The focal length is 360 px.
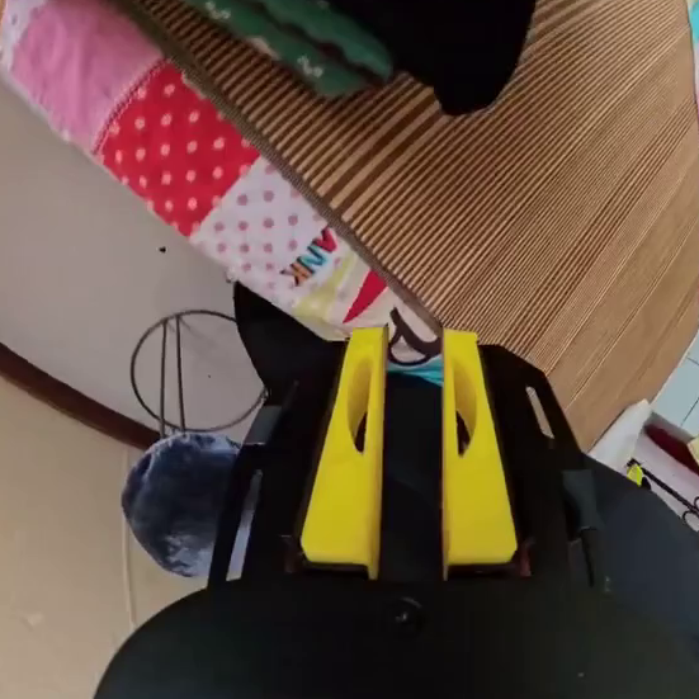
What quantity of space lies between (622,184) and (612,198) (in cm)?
3.4

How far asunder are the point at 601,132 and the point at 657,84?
0.666 feet

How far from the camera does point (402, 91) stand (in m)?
0.25

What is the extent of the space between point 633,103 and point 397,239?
0.44m

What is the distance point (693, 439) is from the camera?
125.6 centimetres

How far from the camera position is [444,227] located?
0.33 meters

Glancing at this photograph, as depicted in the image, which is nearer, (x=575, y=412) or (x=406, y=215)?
(x=406, y=215)

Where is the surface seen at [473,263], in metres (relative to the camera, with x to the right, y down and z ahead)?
(0.133, -0.094, 0.369)

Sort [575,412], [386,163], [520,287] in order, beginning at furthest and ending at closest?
1. [575,412]
2. [520,287]
3. [386,163]

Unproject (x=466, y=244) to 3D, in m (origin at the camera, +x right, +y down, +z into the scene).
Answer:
(0.119, -0.110, 0.352)

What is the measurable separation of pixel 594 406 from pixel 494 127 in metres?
0.72

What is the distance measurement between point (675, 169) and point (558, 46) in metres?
0.42

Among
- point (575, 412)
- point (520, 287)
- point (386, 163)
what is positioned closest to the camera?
point (386, 163)

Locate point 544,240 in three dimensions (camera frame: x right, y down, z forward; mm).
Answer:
(245, -140, 400)

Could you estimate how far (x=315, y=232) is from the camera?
0.904 feet

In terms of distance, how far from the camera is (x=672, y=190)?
1.530ft

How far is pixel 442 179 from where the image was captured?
1.001 ft

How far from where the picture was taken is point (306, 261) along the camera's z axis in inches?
11.20

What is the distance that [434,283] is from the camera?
360mm

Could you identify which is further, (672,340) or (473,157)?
(672,340)

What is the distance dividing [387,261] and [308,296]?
0.08 m

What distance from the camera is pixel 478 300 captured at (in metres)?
0.40

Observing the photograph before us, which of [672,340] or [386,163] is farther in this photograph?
[672,340]
